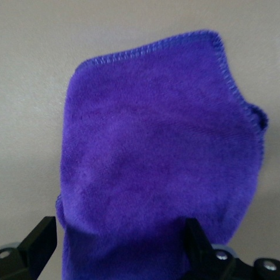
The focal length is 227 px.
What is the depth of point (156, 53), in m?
0.149
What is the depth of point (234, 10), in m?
0.145
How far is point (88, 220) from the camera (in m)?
0.137
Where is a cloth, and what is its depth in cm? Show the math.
Location: (160, 146)
Edge pixels: (61, 155), (262, 155)
Size in pixels = 262 − 61 = 201 px
Real size ≈ 13.2 cm
Distance from the camera = focal length × real size ÷ size in pixels = 227 × 13.2 ÷ 201 = 14.9 cm
